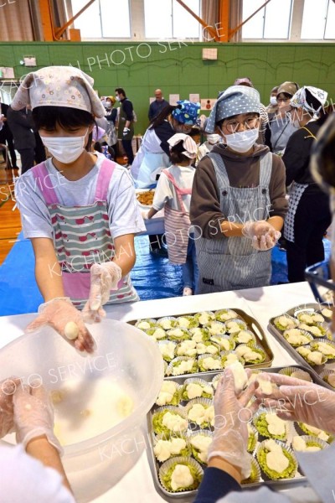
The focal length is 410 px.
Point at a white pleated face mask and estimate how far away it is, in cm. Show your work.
Position in the image: (65, 147)
Endpoints: (43, 143), (84, 147)
Size in the image = √((84 − 43)² + (147 − 143)²) = 41 px
Real size ≈ 11.1 cm
Depth = focal length × real size / size in the image = 410 × 11.1 / 41 = 111.0 cm
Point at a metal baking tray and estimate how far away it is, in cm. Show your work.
Position in the image: (193, 494)
Endpoints: (150, 462), (297, 433)
Size in the image = √((297 − 150)² + (462 − 433)²) = 150 px
Real size ≈ 28.9 cm
Depth = focal length × real size / size in the image = 410 × 28.9 / 150 = 79.0 cm
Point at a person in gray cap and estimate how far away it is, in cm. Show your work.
Position in the image: (237, 198)
Endpoints: (234, 288), (240, 85)
Size in the image = √((240 − 234)² + (288 − 85)²) = 203 px
Real size ≈ 69.9 cm
Depth = focal length × real size / size in the image = 410 × 69.9 / 203 = 141.2 cm
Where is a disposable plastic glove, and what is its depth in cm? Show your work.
Position in the image: (232, 423)
Endpoints: (230, 370), (242, 479)
Size in the image = √((242 − 230)² + (479 − 370)²) = 110 px
Real size ≈ 19.1 cm
Depth = focal length × real size / size in the image = 410 × 19.1 / 110 = 71.2 cm
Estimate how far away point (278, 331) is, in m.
1.150
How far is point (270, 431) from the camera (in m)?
0.905
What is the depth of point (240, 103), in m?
1.318
